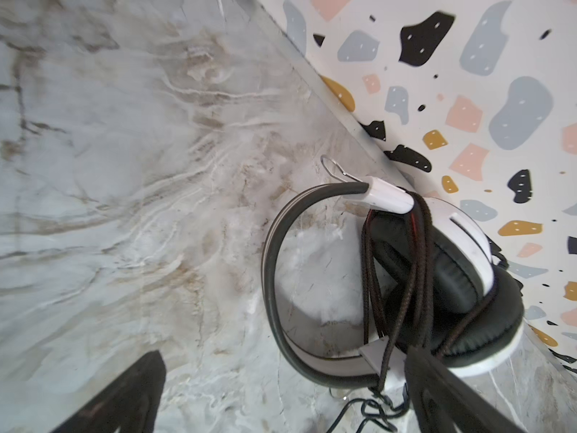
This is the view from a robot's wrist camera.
the surface at x=423, y=67 vs the surface at x=70, y=277 nearer camera - The surface at x=70, y=277
the surface at x=119, y=414 to the surface at x=70, y=277 straight line - 0.13 m
deeper of the surface at x=548, y=230 and the surface at x=119, y=414 - The surface at x=548, y=230
the surface at x=209, y=406 depth from viewpoint - 0.17 m
nearer the camera, the surface at x=420, y=186 or the surface at x=304, y=198 - The surface at x=304, y=198
Euclidean the surface at x=304, y=198–the surface at x=209, y=406 - 0.15 m
distance between the surface at x=423, y=67 and the surface at x=548, y=230 - 0.22 m
